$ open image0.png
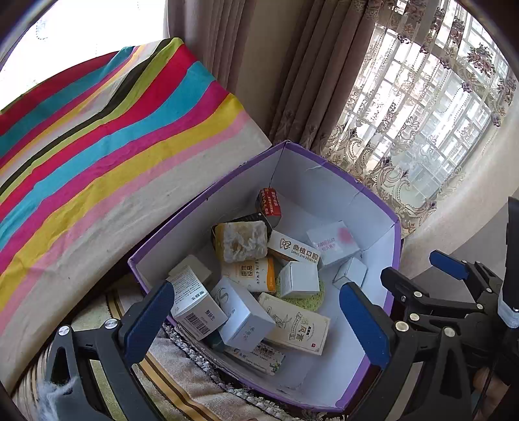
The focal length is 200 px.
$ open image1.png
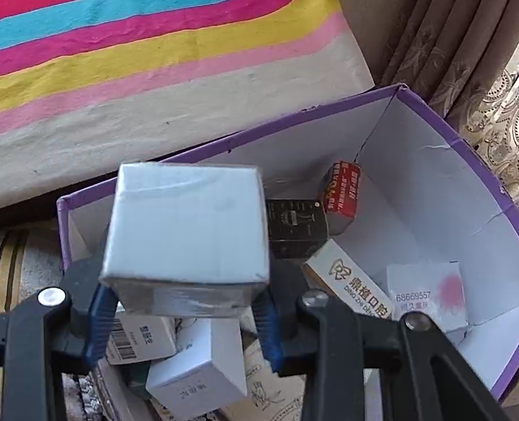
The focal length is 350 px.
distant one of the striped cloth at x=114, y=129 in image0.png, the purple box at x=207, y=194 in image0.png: The striped cloth
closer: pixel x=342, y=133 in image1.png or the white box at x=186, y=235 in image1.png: The white box at x=186, y=235 in image1.png
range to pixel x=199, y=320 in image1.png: 0.200 metres
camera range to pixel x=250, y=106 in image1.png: 0.245 metres
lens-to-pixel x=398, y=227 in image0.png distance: 0.261 metres
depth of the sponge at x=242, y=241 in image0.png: 0.239 metres
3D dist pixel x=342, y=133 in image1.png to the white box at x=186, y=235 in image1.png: 0.249 metres
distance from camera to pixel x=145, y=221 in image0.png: 0.181 metres
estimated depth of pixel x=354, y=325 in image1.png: 0.075 metres
